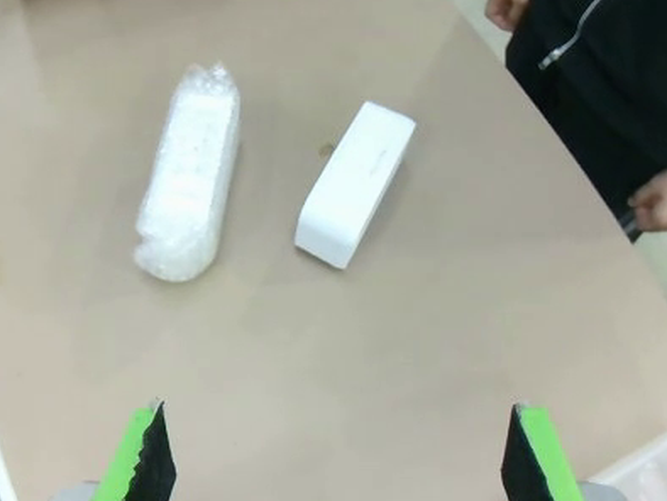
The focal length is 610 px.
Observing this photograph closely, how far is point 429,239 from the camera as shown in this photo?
54.1 cm

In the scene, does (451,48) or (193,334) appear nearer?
(193,334)

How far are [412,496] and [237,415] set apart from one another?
147mm

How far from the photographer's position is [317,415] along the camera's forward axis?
461mm

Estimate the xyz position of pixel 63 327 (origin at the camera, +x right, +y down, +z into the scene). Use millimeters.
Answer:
(-217, 63, 462)

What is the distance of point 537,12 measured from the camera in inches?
28.78

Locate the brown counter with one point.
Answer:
(324,386)

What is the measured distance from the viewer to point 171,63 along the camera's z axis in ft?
1.936

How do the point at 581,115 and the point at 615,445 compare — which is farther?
the point at 581,115

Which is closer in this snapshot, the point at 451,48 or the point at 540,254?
the point at 540,254

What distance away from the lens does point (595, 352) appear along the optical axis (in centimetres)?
51.6

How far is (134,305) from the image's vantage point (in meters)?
0.478

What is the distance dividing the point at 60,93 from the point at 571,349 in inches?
21.33

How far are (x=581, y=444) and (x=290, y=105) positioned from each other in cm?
41.0

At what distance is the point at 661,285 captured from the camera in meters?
1.644

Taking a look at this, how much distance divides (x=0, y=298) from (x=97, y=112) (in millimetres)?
203

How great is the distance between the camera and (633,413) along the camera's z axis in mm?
496

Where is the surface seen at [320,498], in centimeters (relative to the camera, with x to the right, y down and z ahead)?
(-0.8, 18.5, 43.4)
